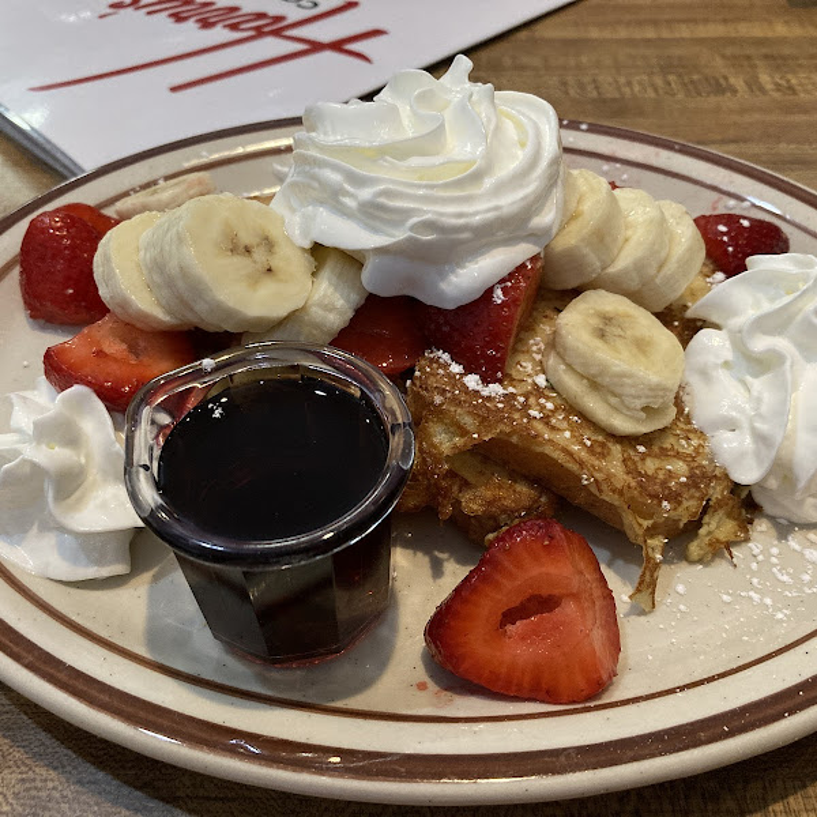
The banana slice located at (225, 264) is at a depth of 11.4 in.
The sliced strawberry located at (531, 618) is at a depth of 10.4 in.
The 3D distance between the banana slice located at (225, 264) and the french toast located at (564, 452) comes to 3.6 in.
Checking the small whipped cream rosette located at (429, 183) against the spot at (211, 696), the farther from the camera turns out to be the small whipped cream rosette located at (429, 183).
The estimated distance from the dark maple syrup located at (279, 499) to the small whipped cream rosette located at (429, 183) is 3.5 in.
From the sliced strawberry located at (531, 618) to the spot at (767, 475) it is 2.9 in.
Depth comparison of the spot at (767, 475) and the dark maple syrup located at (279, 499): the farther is the spot at (767, 475).
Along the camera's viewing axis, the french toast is 11.3 in out.
